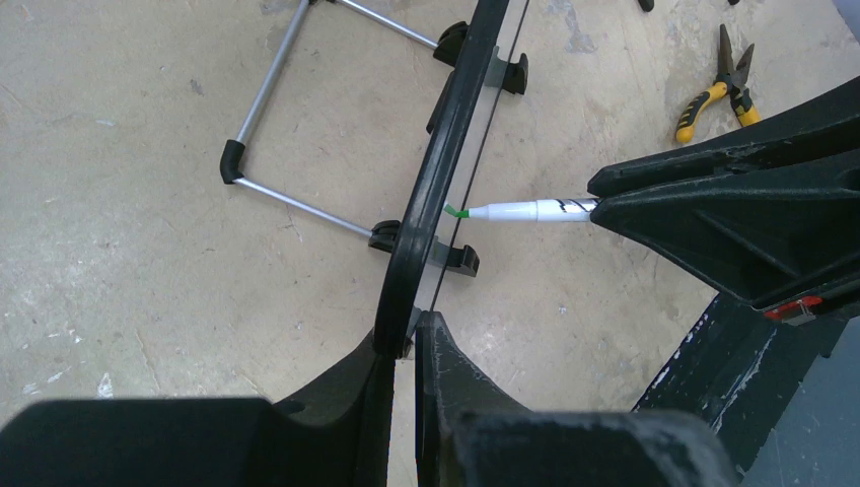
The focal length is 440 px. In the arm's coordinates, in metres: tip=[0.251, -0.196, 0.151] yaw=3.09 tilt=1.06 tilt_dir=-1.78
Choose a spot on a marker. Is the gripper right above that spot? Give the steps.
Marker: at (545, 210)
Where the gripper would land: (360, 326)
Gap right in the image ≈ 0.061 m
Gap up in the image ≈ 0.046 m
Image right, in the arm's axes = (cos(yaw), sin(yaw)) = (cos(3.09), sin(3.09)) = (-0.999, 0.052)
Image up, in the arm's axes = (-sin(yaw), cos(yaw)) = (-0.052, -0.999)
Move = gap right × image right + gap up × image up = 0.061 × (-0.999, 0.052) + 0.046 × (-0.052, -0.999) = (-0.063, -0.043) m
Target = tip + move = (0.251, -0.196) + (-0.063, -0.043) = (0.188, -0.239) m
Length of the move = √((-0.063)² + (-0.043)²) = 0.076 m
Lined up (within 0.02 m)? 0.076 ≥ 0.02, so no
